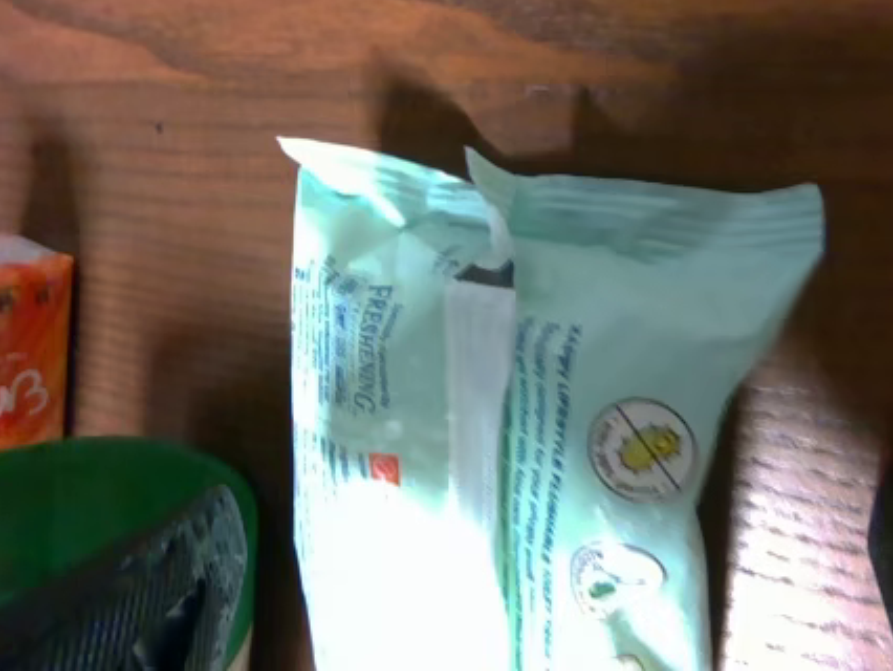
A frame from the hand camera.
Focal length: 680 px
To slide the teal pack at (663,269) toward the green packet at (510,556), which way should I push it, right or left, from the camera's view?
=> Left
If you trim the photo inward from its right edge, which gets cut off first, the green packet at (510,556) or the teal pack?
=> The teal pack
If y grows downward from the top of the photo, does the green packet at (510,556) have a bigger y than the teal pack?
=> Yes
